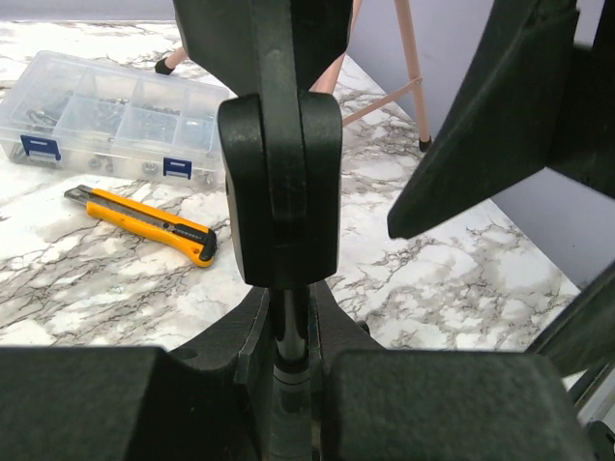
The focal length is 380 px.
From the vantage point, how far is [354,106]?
597 millimetres

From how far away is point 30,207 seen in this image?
1.104 feet

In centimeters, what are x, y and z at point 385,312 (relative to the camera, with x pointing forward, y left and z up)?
(37.5, -7.7, -8.2)

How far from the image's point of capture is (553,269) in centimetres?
49.0

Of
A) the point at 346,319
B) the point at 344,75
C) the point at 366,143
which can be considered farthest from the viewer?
the point at 344,75

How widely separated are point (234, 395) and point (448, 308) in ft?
1.24

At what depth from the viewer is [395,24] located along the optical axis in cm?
64.1

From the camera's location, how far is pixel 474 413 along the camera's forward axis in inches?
1.18

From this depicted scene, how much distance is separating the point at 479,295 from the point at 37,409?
45.3 centimetres

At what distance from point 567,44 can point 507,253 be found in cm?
40.7

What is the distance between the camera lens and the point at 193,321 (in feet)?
1.04

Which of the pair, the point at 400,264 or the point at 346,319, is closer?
the point at 346,319

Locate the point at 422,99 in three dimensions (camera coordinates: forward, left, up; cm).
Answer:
(47.6, -14.4, 16.6)

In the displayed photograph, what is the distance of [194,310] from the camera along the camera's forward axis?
12.65 inches

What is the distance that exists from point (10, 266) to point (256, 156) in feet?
1.10

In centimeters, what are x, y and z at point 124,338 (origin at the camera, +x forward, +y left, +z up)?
(29.2, 14.2, -8.4)

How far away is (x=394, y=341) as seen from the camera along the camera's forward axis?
1.172 feet

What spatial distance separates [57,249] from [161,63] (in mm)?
290

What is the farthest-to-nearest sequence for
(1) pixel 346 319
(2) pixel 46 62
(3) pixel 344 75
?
1. (3) pixel 344 75
2. (2) pixel 46 62
3. (1) pixel 346 319

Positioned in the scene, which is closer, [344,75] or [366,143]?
[366,143]

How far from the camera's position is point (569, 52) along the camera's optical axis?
0.421 ft

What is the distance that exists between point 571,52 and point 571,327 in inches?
3.88
